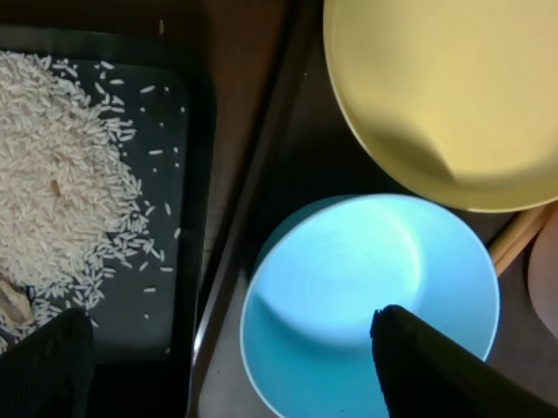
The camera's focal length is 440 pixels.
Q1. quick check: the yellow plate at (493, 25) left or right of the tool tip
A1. Right.

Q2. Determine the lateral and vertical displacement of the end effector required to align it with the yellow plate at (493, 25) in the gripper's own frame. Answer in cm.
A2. Right 13.2 cm, up 4.3 cm.

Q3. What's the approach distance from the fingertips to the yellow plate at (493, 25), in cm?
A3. 15.9 cm.

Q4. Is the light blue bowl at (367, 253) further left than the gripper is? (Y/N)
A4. N.

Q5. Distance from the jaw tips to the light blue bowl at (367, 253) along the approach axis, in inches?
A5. 4.8 in.

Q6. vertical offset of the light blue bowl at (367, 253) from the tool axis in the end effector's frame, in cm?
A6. Down 6.9 cm.

